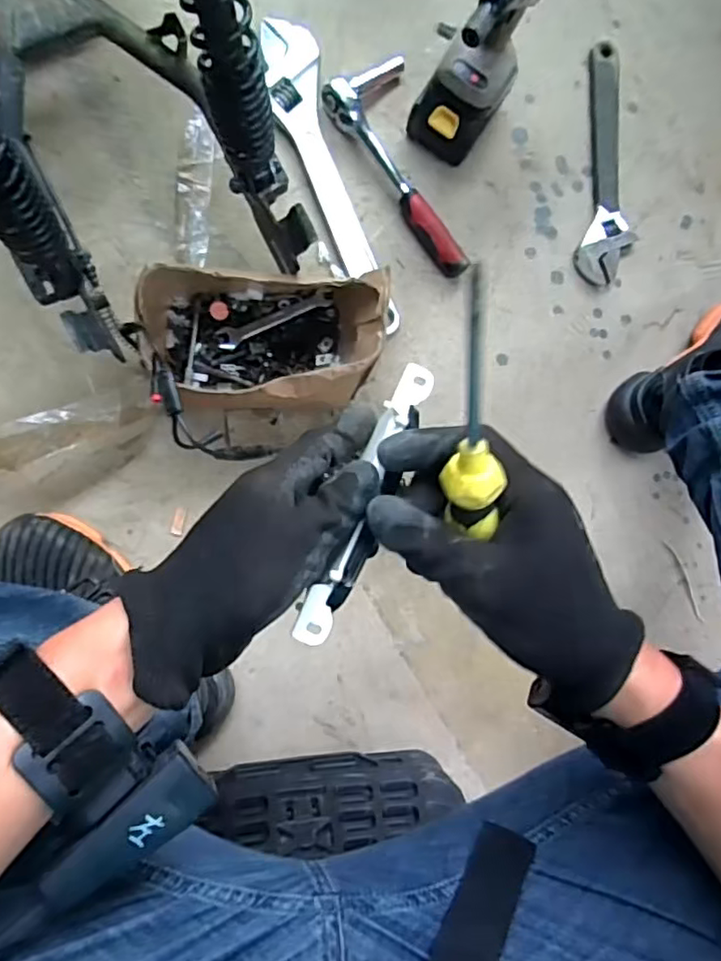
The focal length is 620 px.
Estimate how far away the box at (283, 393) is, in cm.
62.1
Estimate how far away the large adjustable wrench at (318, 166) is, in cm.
67.4
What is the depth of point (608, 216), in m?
0.725
